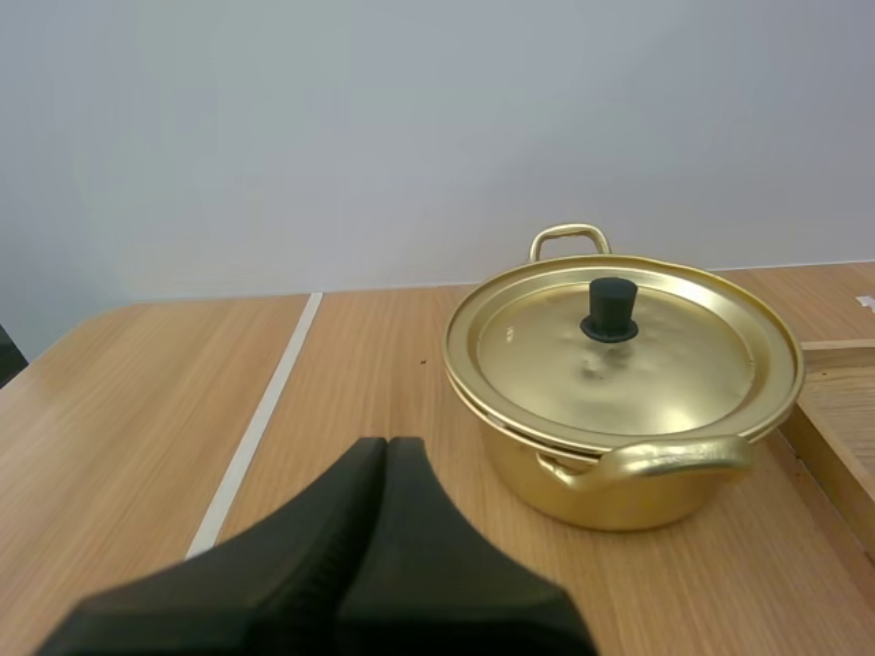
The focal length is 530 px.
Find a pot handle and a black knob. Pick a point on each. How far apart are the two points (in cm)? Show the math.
Pot handle: pixel (725, 457), depth ≈ 17.4 cm
Black knob: pixel (609, 324), depth ≈ 25.6 cm
Gap in the image plane ≈ 4.6 cm
Depth gap = 25.6 - 17.4 = 8.2 cm
Total distance = √(gap in the image plane² + depth gap²) = √(4.6² + 8.2²) = 9.4 cm
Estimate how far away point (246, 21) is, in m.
0.367
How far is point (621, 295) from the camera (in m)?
0.249
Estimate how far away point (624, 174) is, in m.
0.422
